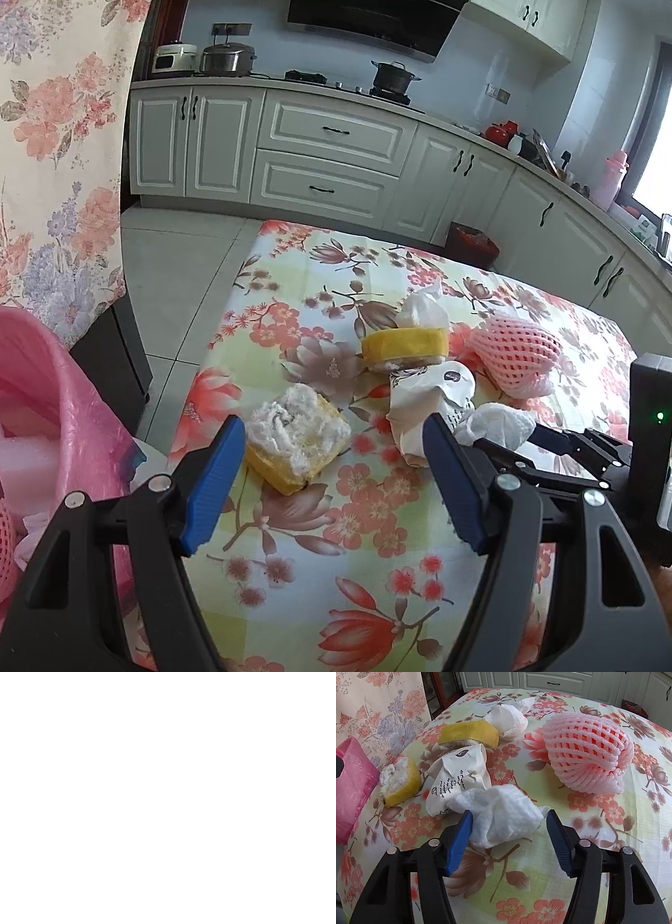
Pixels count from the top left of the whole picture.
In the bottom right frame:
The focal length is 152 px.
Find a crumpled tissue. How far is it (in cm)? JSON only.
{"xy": [504, 817], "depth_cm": 10.3}
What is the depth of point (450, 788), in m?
0.123
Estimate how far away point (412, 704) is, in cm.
46.6
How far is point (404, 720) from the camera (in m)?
0.457
